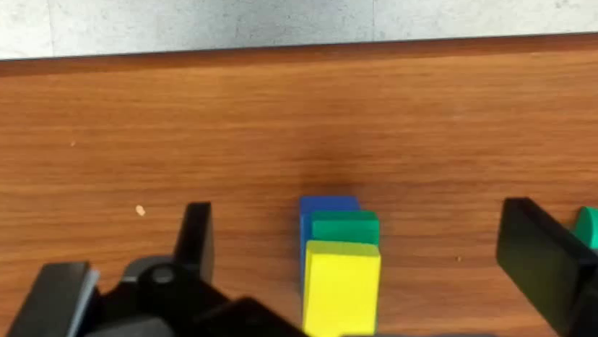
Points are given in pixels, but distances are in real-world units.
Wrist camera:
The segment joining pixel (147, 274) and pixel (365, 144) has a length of 0.175 metres.
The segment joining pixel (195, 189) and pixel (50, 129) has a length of 0.079 metres.
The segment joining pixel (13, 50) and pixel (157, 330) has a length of 1.080 metres.
